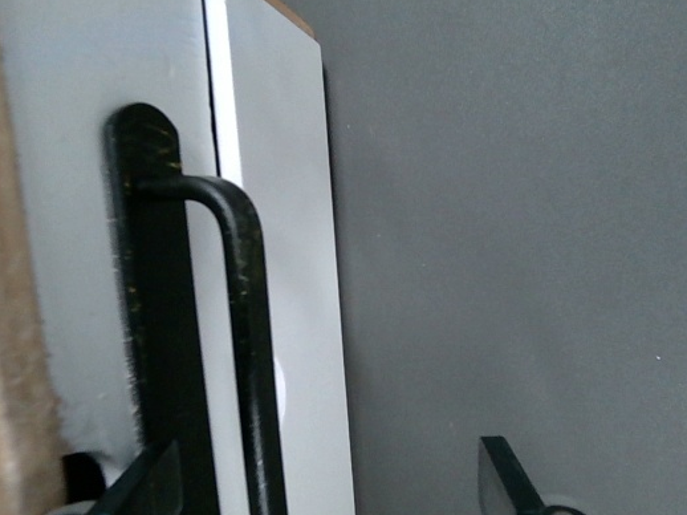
Give me the direct distance from pixel [360, 428] to pixel [267, 147]. In cm, please. Leave out the unit. Answer: 18.5
What depth would a depth sensor at the camera report for pixel [578, 316]? In cm, please. Leave out the unit. Answer: 26.9
How far are pixel [57, 319] and pixel [621, 274] from each other? In cm, please. Leave out the unit. Answer: 25.2
What depth would a depth sensor at the camera report for pixel [57, 319]? In cm, please. Leave out the unit. Answer: 12.2
